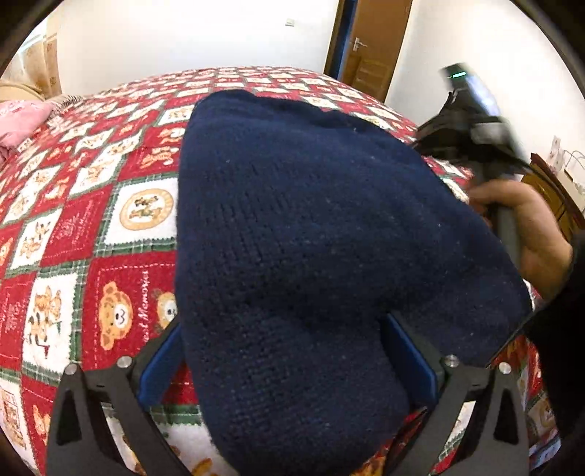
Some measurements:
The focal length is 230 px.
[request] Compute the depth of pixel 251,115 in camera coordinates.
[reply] 15.6 cm, roughly.
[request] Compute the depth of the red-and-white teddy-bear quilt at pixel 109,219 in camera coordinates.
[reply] Somewhere near 14.5 cm.
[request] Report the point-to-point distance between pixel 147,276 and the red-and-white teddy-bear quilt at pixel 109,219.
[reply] Just about 7.8 cm.
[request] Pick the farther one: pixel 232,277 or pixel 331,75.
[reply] Pixel 331,75, I'd say.
